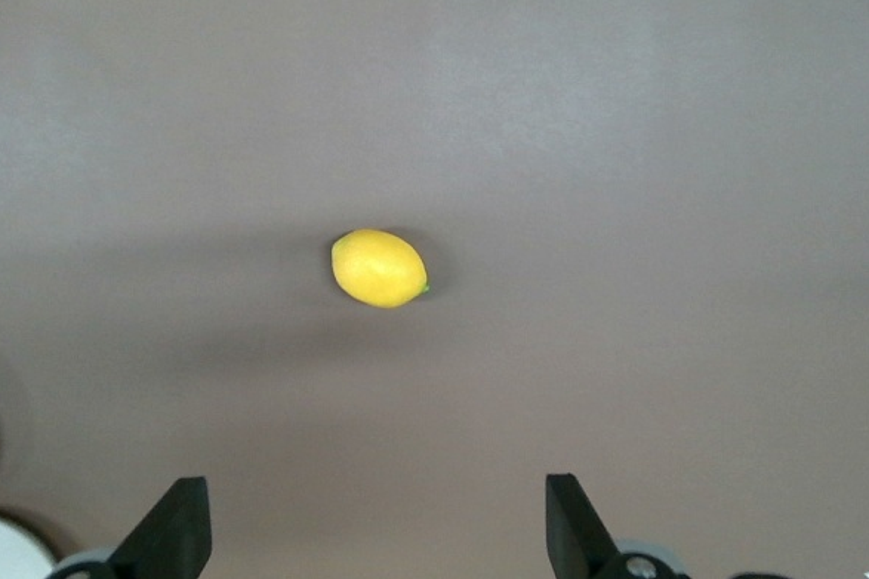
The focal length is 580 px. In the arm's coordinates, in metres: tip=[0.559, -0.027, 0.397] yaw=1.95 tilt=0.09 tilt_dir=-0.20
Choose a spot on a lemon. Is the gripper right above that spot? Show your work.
Lemon: pixel (378, 268)
Going straight down, the gripper lands at: (418, 271)
Offset right in the picture ≈ -0.033 m
Offset up in the picture ≈ 0.006 m
Picture right, in the arm's axes = (cos(yaw), sin(yaw)) = (cos(1.95), sin(1.95)) = (-0.370, 0.929)
Picture up, in the arm's axes = (-sin(yaw), cos(yaw)) = (-0.929, -0.370)
Move = offset right × picture right + offset up × picture up = -0.033 × (-0.370, 0.929) + 0.006 × (-0.929, -0.370) = (0.007, -0.033) m
Target = tip + move = (0.559, -0.027) + (0.007, -0.033) = (0.566, -0.060) m
Length of the move = √(0.007² + (-0.033)²) = 0.034 m
Lined up (within 0.02 m)? 0.034 ≥ 0.02, so no
